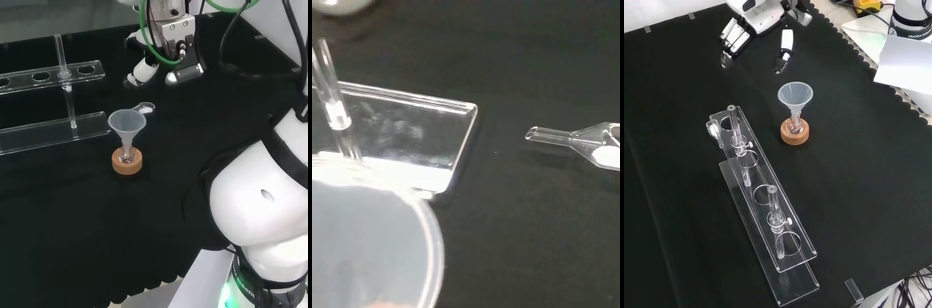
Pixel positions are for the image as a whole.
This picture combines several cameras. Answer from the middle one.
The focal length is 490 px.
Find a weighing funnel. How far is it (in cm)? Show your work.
Location: (605, 150)
Opposite edges: (591, 163), (598, 124)
Size in the image = √((598 − 591)² + (163 − 124)²) = 40 px
Real size ≈ 3.1 cm
Distance = focal length × real size ÷ size in the image = 490 × 3.1 ÷ 40 = 38.0 cm
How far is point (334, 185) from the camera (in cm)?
17.8
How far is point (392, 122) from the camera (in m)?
0.404
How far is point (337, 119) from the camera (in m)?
0.380
